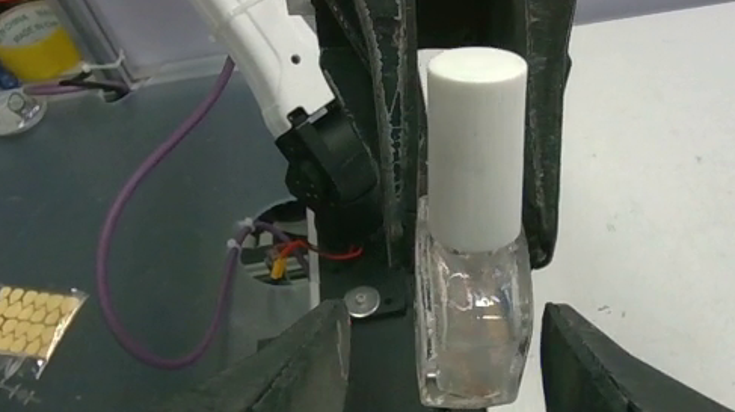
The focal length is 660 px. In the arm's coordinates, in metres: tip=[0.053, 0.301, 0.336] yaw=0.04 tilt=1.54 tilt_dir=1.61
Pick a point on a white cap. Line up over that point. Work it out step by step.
White cap: pixel (477, 76)
Going straight down, the gripper lands at: (443, 314)
Gap right in the picture ~ 0.011 m
Gap up in the picture ~ -0.002 m
Picture right, in the arm's axes = (cos(yaw), sin(yaw)) = (cos(0.04), sin(0.04)) = (0.999, 0.040)
Picture up, in the arm's axes = (-sin(yaw), cos(yaw)) = (-0.040, 0.999)
Move = gap right * picture right + gap up * picture up = 0.011 * (0.999, 0.040) + (-0.002) * (-0.040, 0.999) = (0.011, -0.002) m
Target = tip + move = (0.053, 0.301) + (0.011, -0.002) = (0.064, 0.299) m
Length of the move = sqrt(0.011**2 + (-0.002)**2) = 0.011 m
Already lined up (within 0.02 m)? 0.011 < 0.02, so yes
